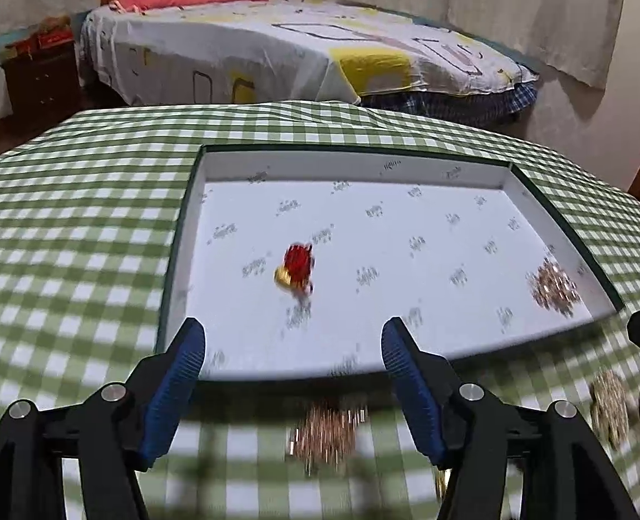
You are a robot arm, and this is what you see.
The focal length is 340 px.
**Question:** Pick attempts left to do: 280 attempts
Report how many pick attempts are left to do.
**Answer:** There are 280 attempts left to do.

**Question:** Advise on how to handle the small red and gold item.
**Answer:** Pinch it gently from both sides

**Question:** Estimate depth: the point at (468, 287). Give it in cm. Number only.
**Answer:** 24.0

**Question:** farther from camera: the point at (178, 206) or the point at (71, 267)?
**Answer:** point at (178, 206)

**Question:** distance camera the white tray located at (353, 170)
Give it in cm. Number only.
**Answer:** 31.1

**Question:** Give me the range from the camera to the point at (461, 423). Give it in cm. Number only.
**Answer:** 7.1

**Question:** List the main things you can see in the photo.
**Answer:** Shallow box, small trinkets, checkered cloth, bed, two grippers

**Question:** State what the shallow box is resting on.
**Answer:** The shallow box is on a green and white checkered cloth.

